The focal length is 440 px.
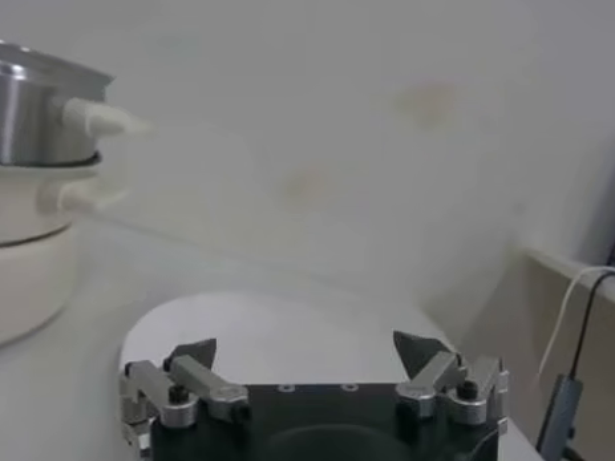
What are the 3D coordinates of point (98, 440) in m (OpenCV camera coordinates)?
(-0.136, 0.137, 0.274)

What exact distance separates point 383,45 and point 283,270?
376 millimetres

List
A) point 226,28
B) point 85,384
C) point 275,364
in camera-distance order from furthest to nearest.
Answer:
point 226,28
point 275,364
point 85,384

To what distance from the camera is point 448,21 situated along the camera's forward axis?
0.662 metres

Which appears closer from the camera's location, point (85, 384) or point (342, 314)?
point (85, 384)

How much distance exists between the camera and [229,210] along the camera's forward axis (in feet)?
2.273

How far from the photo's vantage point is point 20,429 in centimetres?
26.2

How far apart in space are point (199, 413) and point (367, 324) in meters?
0.485

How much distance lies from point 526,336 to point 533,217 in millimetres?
222

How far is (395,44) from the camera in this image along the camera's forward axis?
0.662 meters

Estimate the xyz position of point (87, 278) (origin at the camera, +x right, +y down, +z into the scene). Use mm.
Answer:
(-252, 55, 485)

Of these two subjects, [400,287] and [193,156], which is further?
[400,287]

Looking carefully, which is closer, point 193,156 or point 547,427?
point 547,427

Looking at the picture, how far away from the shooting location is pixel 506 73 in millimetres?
689

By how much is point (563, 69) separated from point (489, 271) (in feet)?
1.106

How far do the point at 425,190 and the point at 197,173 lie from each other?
365 millimetres

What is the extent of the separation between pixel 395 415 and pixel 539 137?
27.43 inches

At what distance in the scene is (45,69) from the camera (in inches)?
11.11

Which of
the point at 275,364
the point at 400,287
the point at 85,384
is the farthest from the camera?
the point at 400,287

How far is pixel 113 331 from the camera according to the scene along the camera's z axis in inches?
15.68

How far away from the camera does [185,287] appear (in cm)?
54.1

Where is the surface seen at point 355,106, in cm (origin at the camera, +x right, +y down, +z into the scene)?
(7.2, -18.8, 67.7)

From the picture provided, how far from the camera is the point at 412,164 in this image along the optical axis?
70.7cm
